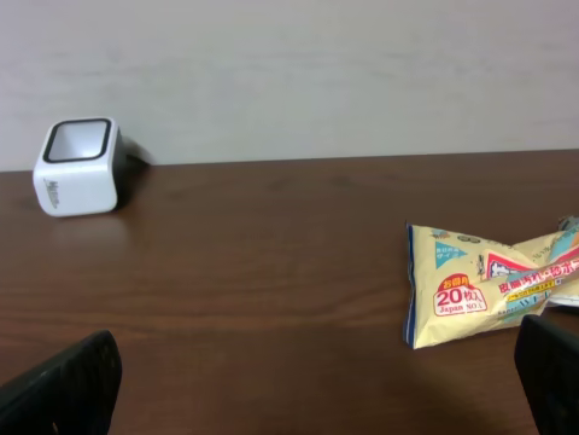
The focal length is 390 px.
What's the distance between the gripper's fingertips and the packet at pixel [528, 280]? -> 245 mm
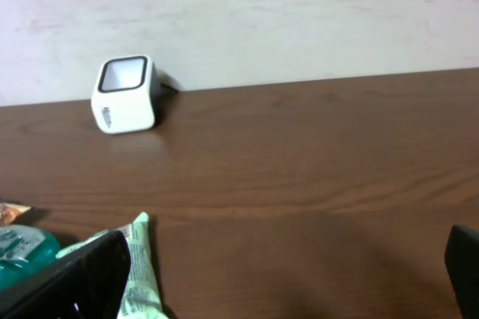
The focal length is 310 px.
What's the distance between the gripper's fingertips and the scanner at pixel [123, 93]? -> 442 mm
